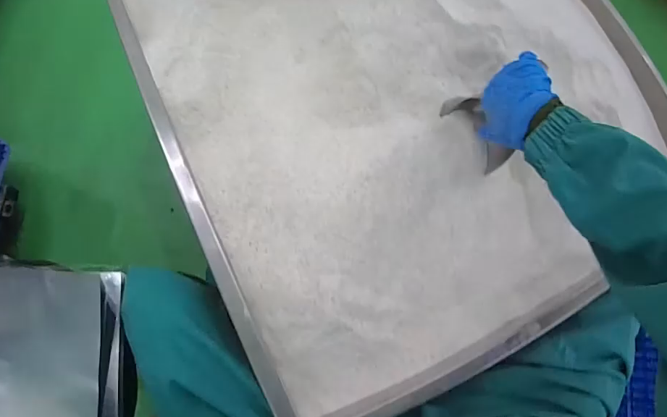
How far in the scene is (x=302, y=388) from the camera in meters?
0.45

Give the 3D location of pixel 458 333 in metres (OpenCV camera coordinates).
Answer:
(0.155, 0.146, 0.510)

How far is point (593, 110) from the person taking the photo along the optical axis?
556 millimetres

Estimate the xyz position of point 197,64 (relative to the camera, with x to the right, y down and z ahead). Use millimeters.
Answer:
(-164, -185, 520)

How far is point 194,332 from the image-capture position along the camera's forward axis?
1.372 ft

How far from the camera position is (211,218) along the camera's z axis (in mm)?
448

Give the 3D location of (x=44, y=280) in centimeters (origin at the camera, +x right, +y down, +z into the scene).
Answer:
(-32.8, 7.6, 42.7)

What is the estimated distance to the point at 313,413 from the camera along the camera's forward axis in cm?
44.6

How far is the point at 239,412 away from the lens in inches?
15.62

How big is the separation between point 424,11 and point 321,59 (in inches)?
6.08

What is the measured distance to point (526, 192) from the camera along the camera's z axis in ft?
1.96

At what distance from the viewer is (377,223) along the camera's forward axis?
0.52 metres

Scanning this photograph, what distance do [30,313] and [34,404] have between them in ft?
0.36

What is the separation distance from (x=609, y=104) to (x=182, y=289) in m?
0.62

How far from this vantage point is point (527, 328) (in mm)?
438
